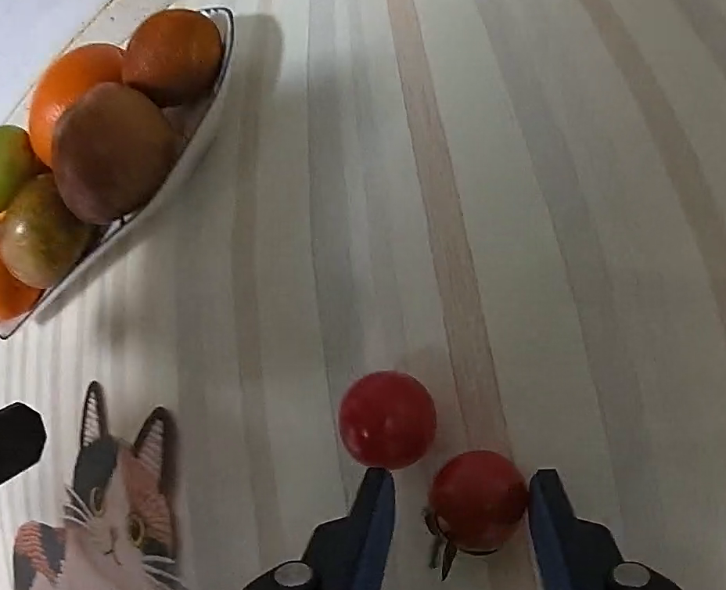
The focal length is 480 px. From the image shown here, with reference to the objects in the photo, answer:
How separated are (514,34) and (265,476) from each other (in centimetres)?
19.6

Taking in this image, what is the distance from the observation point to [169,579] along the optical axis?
177 millimetres

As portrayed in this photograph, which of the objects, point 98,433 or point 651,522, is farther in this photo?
point 98,433

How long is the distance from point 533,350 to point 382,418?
0.157 feet

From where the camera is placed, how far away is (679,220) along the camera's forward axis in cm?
12.2

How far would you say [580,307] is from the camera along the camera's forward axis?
0.130m

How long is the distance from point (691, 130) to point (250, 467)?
0.196 meters

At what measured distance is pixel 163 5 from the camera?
34.9cm

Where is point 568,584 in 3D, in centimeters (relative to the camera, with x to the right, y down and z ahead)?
(3.4, 5.0, 6.7)

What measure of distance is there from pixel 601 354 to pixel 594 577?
71 millimetres

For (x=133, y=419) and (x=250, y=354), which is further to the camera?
(x=133, y=419)

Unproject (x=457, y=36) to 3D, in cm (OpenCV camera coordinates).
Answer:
(3.4, -11.2, 18.4)

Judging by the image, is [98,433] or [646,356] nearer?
[646,356]

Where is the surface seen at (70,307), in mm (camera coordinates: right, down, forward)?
(-190, 1, 270)

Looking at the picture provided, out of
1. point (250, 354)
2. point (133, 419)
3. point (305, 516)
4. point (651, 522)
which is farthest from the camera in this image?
point (133, 419)

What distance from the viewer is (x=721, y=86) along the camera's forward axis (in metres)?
0.126

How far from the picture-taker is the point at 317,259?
179 mm

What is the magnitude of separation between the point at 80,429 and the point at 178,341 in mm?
99

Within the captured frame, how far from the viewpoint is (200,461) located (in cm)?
18.2

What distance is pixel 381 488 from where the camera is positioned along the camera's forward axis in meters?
0.102

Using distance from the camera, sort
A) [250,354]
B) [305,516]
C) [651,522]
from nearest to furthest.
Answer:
[651,522] < [305,516] < [250,354]

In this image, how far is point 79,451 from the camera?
231mm

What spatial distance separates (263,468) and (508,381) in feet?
0.306
